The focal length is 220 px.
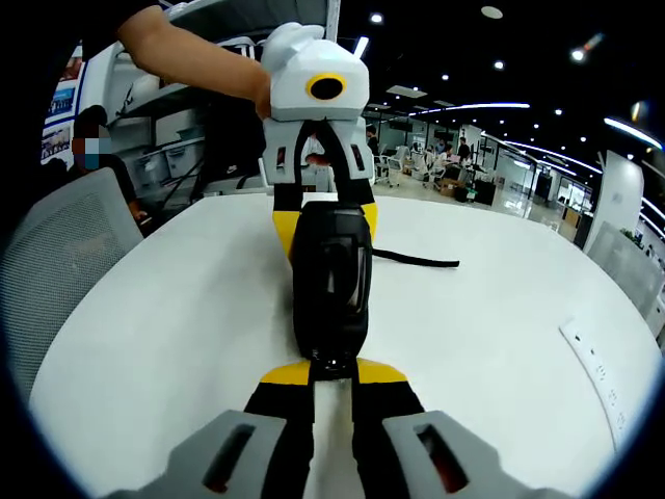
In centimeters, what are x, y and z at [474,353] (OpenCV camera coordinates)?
(10.6, 7.5, 13.3)

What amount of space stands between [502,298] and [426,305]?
0.336 ft

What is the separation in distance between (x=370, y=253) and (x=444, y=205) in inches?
18.62

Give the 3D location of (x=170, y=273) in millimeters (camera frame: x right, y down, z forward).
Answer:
(-185, 19, 195)

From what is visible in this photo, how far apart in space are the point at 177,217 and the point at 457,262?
0.476 m

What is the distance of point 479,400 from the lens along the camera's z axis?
98 millimetres

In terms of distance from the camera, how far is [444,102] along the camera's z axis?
4195mm

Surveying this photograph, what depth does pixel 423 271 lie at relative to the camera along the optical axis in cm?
23.0

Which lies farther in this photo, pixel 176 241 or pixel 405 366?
pixel 176 241

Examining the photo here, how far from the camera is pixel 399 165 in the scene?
4.479 metres

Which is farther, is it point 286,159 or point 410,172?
point 410,172

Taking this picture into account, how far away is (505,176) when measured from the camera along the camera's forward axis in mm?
4254

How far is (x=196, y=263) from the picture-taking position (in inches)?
8.54

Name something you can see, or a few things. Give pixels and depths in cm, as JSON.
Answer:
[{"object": "strap", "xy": [416, 259], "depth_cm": 24.2}, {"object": "end hook", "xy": [333, 364], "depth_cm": 11.7}, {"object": "tape measure", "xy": [330, 274], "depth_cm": 10.9}]

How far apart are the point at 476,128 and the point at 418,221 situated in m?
6.451

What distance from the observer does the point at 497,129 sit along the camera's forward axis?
4030 millimetres

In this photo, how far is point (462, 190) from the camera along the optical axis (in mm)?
3806

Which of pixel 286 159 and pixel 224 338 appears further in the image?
pixel 286 159
